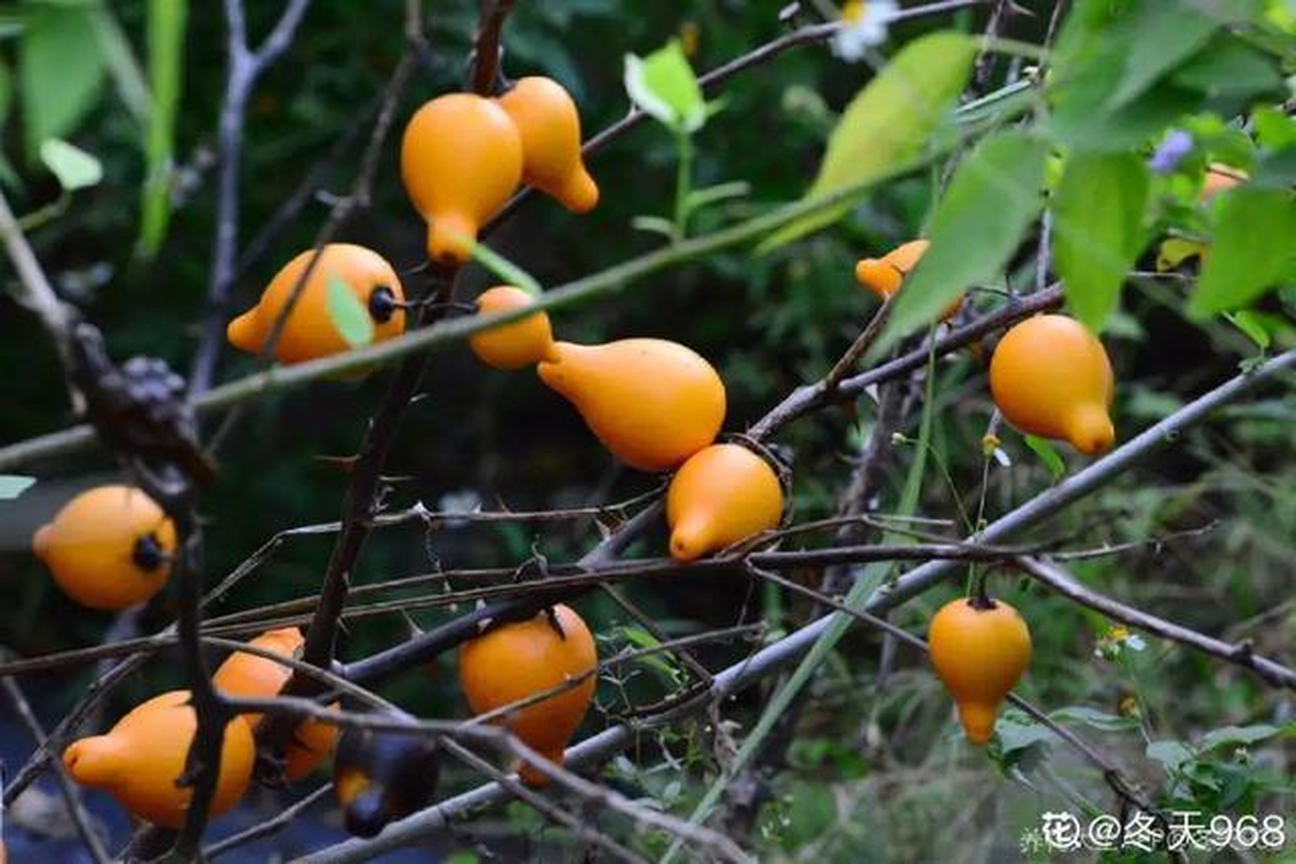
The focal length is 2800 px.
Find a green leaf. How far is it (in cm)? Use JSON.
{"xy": [973, 229], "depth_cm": 69.5}
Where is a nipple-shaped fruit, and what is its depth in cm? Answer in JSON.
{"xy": [640, 397], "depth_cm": 87.3}
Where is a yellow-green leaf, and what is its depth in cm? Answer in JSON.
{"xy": [889, 122], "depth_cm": 71.2}
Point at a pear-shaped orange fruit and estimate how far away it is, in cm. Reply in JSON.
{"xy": [158, 759], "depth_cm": 83.5}
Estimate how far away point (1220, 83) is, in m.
0.725
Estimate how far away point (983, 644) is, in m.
0.841
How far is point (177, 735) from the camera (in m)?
0.837
